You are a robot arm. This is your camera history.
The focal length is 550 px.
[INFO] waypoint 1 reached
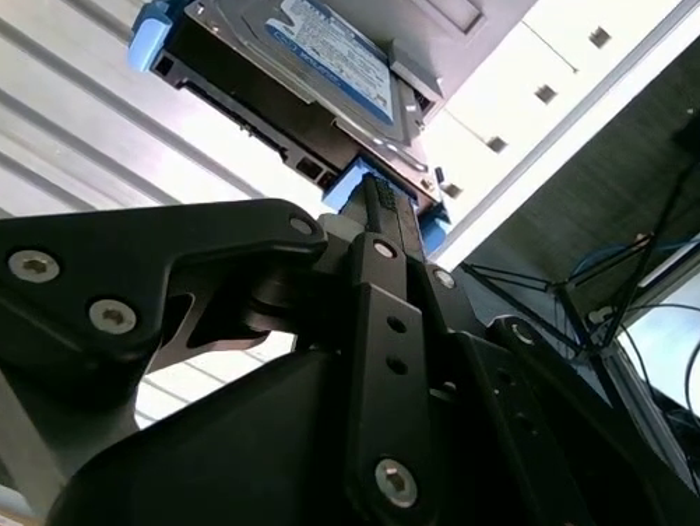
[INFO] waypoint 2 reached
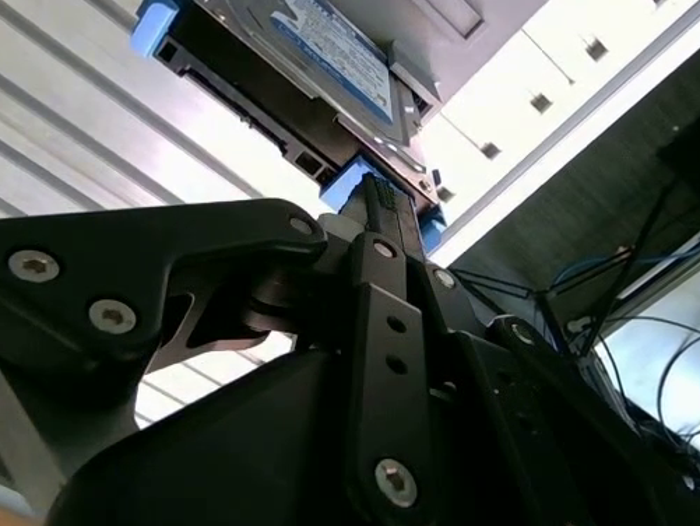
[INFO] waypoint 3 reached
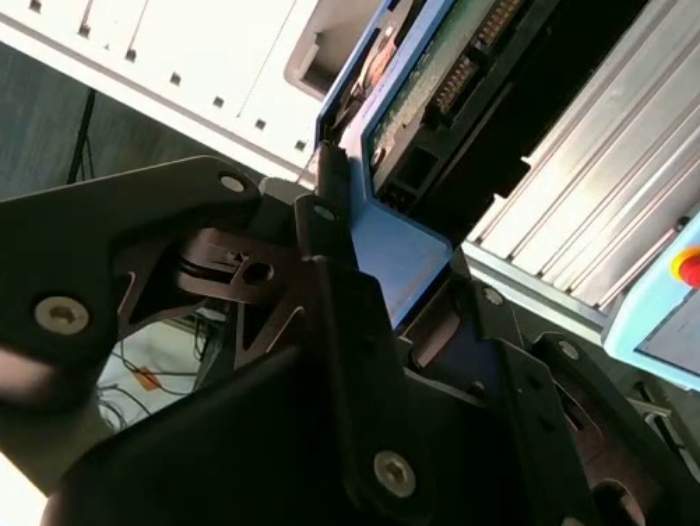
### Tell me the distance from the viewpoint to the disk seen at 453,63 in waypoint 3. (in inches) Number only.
4.8

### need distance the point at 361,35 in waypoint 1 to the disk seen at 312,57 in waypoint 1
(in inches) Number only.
3.8

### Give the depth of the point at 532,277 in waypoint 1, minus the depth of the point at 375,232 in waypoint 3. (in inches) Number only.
50.3

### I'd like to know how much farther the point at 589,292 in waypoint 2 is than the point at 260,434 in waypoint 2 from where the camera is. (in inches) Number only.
52.1

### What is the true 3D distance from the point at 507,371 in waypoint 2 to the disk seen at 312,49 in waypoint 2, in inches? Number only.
5.8

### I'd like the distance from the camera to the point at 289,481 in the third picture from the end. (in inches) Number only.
2.6

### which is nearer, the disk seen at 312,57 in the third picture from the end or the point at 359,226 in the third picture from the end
point at 359,226 in the third picture from the end

